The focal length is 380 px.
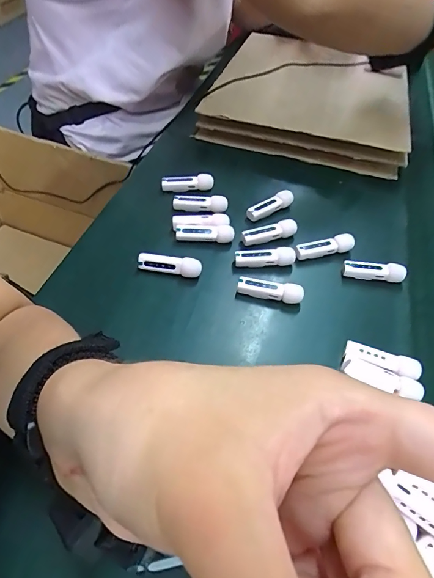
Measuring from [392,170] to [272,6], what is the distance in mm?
257

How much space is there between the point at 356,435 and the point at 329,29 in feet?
1.587

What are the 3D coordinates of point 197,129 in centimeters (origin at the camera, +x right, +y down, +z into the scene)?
(-2.9, -23.5, 55.4)

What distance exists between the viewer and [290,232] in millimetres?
426

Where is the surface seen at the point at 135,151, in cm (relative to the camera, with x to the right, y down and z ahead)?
(-15.2, -25.7, 70.0)

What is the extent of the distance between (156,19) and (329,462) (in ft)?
2.121

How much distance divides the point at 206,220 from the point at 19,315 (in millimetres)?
225

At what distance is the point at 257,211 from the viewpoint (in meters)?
0.444

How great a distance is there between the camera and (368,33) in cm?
47.2

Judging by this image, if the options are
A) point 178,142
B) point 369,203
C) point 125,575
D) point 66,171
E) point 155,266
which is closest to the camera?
point 125,575

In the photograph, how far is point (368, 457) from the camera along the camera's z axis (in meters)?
0.092

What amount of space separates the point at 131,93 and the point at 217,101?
15.9 cm

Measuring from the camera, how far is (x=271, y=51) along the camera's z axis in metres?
0.759

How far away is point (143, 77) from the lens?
2.008 ft

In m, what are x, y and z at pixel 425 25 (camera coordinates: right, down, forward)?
(0.249, -0.316, 0.450)

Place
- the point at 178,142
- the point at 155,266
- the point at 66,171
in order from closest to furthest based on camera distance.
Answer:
the point at 155,266, the point at 178,142, the point at 66,171

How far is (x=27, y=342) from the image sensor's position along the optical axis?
0.258 meters

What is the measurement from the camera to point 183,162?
1.948 feet

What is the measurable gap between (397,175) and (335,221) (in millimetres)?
114

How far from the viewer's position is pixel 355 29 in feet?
1.483

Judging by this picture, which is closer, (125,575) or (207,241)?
(125,575)

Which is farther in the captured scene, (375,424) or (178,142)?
(178,142)

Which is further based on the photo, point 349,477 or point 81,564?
point 81,564
